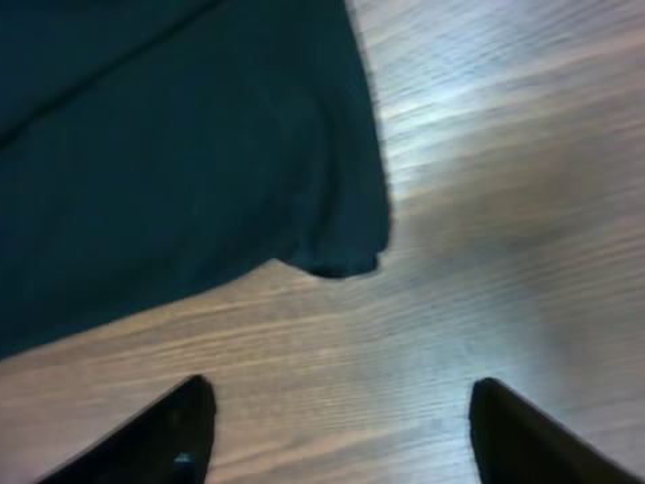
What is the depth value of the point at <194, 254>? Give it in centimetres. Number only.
24.9
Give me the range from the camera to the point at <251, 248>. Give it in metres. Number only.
0.235
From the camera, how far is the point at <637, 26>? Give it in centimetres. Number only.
16.3
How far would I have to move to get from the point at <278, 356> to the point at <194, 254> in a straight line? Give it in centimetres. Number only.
7.6
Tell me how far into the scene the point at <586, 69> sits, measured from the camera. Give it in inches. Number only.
6.8
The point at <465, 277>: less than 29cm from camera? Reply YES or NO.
YES
